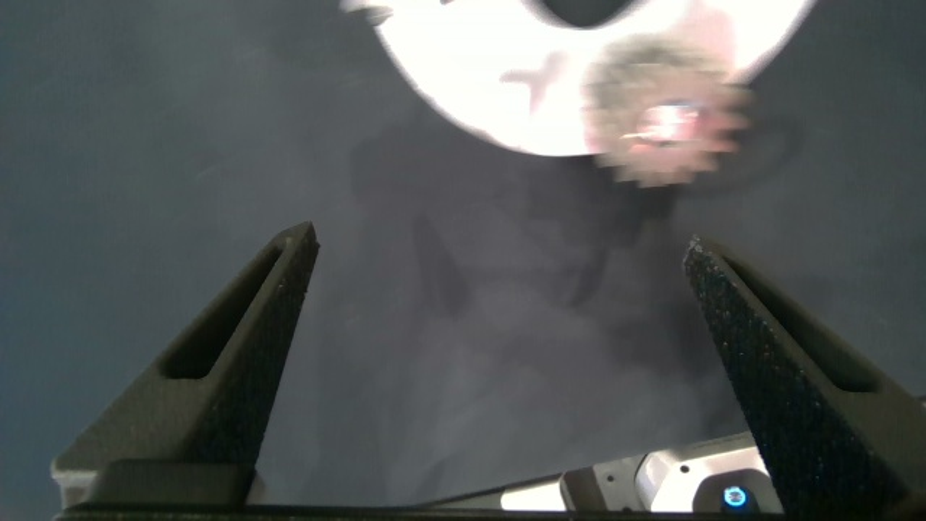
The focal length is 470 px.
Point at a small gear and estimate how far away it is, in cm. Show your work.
Position in the image: (663, 115)
Endpoints: (588, 111), (737, 111)
Size in the image = 737 - 588 = 149 px
True size ≈ 4.6 cm
Distance from the camera = focal length × true size / size in the image = 470 × 4.6 / 149 = 14.5 cm
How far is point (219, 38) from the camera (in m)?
0.17
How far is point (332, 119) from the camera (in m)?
0.18
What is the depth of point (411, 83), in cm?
17.3
